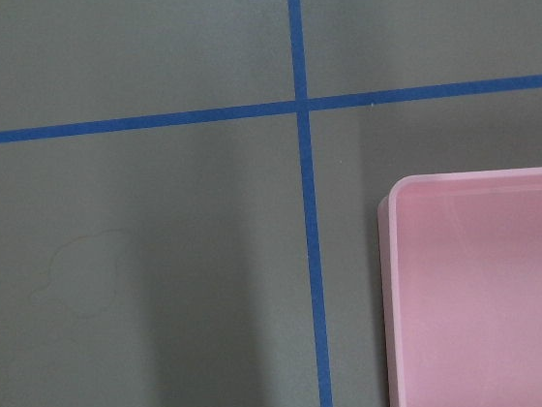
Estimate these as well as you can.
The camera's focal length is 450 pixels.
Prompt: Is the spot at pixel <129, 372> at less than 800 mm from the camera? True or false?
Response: true

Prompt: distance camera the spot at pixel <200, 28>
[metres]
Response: around 0.377 m

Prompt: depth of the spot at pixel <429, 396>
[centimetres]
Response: around 35.6 cm

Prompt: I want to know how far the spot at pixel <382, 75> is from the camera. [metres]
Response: around 0.366 m

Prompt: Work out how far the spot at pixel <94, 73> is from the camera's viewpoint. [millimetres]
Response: around 384 mm

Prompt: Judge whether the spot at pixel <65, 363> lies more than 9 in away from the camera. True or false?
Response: true

